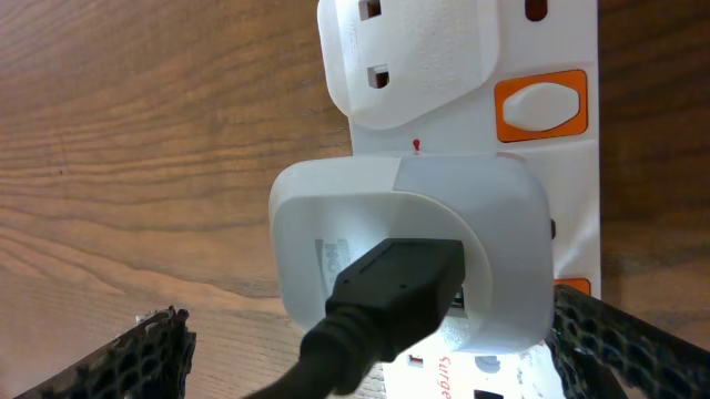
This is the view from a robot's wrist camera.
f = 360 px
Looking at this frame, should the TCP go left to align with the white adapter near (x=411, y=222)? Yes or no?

no

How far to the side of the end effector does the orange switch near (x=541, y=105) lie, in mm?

Approximately 46 mm to the right.

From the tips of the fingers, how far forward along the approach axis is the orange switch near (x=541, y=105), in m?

0.017 m more.

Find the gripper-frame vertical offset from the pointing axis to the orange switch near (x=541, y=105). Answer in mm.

The gripper should go 55 mm up.

